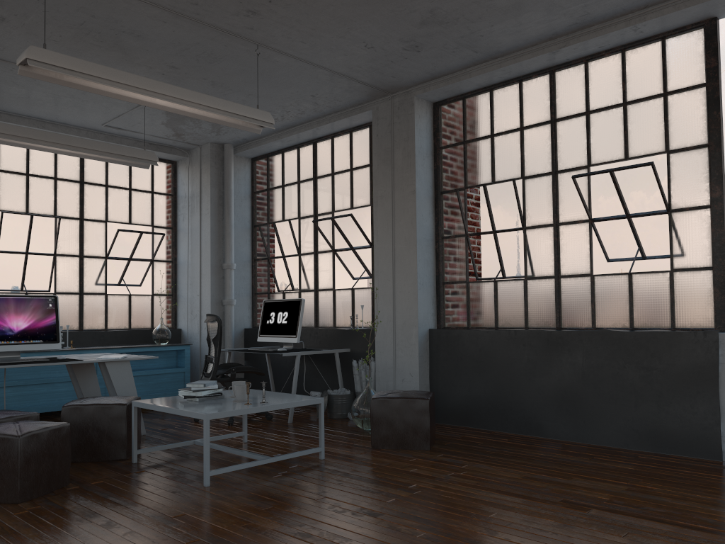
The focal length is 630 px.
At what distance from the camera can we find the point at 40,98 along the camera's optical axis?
6.29 metres

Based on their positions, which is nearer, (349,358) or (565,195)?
(565,195)

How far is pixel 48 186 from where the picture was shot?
7342 millimetres

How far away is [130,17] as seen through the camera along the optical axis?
463cm

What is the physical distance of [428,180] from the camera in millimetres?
6221

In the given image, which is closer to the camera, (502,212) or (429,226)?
(502,212)

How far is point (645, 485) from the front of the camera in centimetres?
376

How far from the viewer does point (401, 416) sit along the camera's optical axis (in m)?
4.87

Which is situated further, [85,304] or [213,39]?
[85,304]

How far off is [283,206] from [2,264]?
3258mm

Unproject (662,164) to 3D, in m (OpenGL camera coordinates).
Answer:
(14.63, 6.09, -30.61)

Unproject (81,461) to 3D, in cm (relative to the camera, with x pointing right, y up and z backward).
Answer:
(-204, -125, -456)

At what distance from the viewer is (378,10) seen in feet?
15.0

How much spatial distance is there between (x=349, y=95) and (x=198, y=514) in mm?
4427

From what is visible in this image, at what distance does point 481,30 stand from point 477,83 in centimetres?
89

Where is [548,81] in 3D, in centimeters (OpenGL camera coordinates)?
(162, 181, -548)

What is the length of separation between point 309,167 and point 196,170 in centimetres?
162

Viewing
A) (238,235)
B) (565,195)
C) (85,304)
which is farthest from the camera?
(238,235)

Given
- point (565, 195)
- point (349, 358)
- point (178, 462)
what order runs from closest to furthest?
point (178, 462)
point (565, 195)
point (349, 358)

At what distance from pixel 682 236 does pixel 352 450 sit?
9.74ft

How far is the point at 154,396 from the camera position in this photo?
7.40m

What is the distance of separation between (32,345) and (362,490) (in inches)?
129

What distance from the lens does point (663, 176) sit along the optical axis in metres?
30.6
